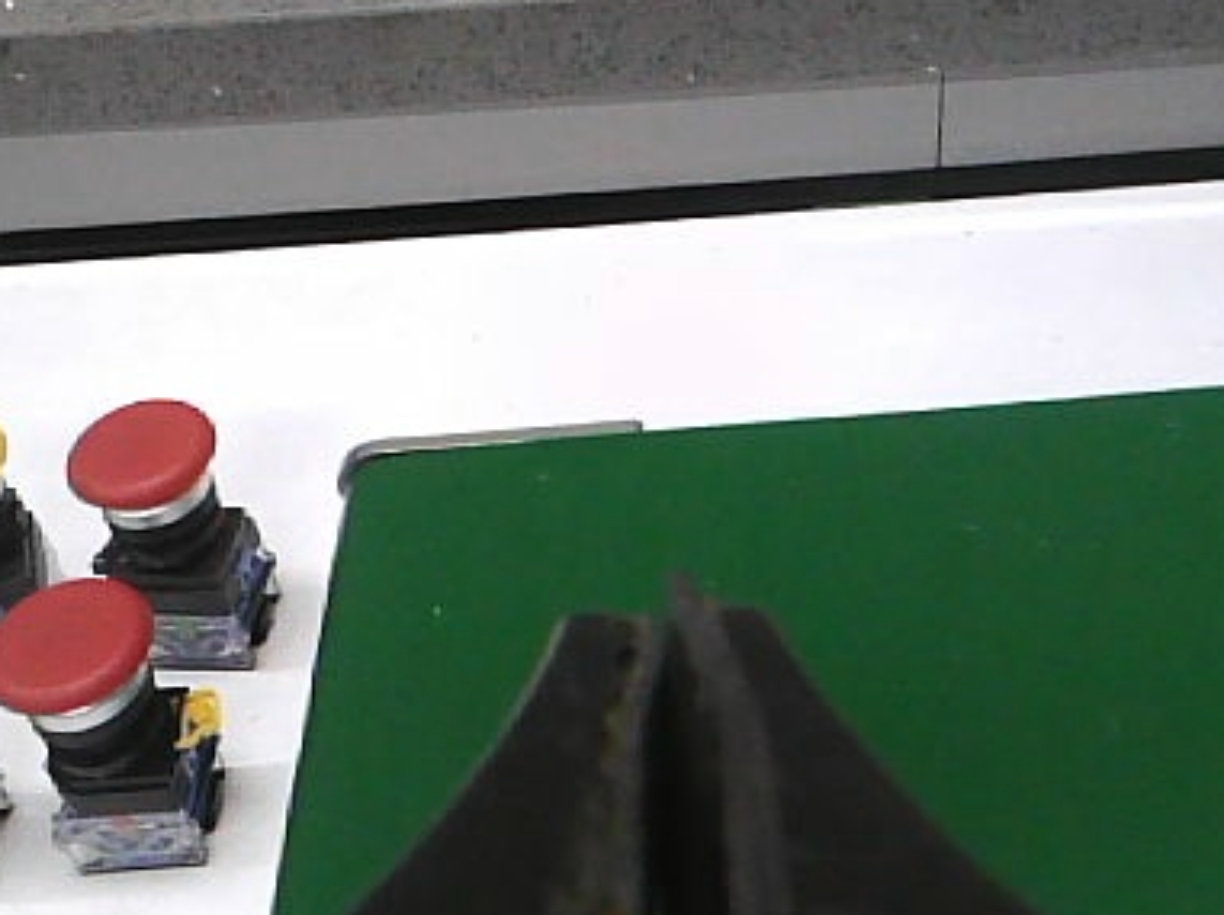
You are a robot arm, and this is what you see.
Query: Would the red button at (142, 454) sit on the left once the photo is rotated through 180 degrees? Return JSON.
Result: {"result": "no"}
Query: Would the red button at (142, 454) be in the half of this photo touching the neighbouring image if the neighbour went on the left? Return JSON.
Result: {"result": "yes"}
